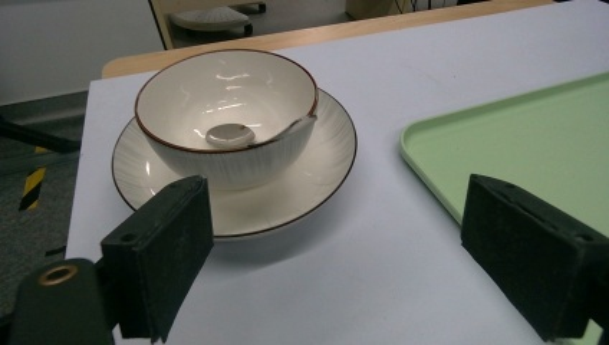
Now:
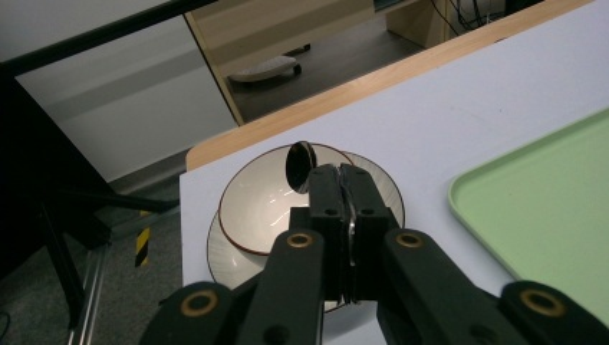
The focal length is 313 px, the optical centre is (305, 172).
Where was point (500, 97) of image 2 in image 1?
[455, 65]
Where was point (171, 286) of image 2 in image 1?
[64, 236]
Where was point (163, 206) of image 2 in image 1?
[66, 145]
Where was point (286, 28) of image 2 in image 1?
out of view
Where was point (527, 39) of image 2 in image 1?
[483, 23]
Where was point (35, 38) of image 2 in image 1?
out of view
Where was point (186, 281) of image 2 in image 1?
[78, 195]
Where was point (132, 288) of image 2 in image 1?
[12, 234]
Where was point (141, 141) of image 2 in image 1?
[47, 65]
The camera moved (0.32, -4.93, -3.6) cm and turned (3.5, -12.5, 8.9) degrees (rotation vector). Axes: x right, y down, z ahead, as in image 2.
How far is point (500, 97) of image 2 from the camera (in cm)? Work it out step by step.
Same point in image 1: (455, 65)
Lens distortion: small
With the camera's turn undone = (455, 65) rotated by (-3.5, 12.5, -8.9) degrees = (525, 43)
Shift in y = 43 - 97 = -54 px
Pixels from centre = 43 - 172 = -129 px
Depth = (focal length * move down - pixels from centre * move ahead) / shift = (313 * (-4.93) - (-129) * (-3.6)) / (-54) = (-1543.09 - 464.4) / (-54) = -2007.49 / (-54) = 37.2 cm
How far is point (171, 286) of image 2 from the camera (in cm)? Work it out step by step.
Same point in image 1: (64, 236)
Lens distortion: small
With the camera's turn undone = (64, 236) rotated by (-3.5, 12.5, -8.9) degrees = (168, 275)
Shift in y = 275 - 286 = -11 px
Pixels from centre = 275 - 172 = 103 px
Depth = (focal length * move down - pixels from centre * move ahead) / shift = (313 * (-4.93) - 103 * (-3.6)) / (-11) = (-1543.09 - (-370.8)) / (-11) = -1172.29 / (-11) = 106.6 cm
